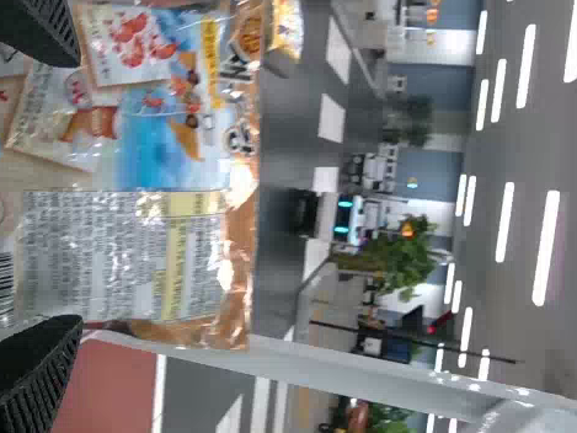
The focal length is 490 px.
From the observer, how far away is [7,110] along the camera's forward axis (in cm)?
17.4

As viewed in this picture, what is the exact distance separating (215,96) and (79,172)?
67mm

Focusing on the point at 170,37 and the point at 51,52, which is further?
the point at 170,37

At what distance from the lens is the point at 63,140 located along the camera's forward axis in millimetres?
179

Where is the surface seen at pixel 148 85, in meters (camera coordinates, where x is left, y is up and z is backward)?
(0.057, 0.053, -0.191)

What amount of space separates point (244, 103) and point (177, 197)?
0.184 feet

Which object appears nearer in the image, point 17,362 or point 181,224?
point 17,362

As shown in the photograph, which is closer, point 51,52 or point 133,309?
point 51,52

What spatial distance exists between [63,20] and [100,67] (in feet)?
0.152

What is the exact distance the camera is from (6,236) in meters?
0.177

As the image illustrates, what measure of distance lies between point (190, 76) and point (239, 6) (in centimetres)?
4.8

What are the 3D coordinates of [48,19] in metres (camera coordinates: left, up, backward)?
(0.068, 0.056, -0.132)

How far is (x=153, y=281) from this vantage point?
0.207 m

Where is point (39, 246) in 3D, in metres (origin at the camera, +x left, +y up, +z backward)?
(0.095, -0.012, -0.183)

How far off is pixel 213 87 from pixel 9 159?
8.6 centimetres

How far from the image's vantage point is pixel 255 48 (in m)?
0.229

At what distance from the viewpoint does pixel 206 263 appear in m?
0.219

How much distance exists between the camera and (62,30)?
140mm

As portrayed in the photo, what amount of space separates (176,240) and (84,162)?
0.164 feet

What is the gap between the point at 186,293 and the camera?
0.217 m

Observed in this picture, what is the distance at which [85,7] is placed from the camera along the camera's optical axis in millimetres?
188
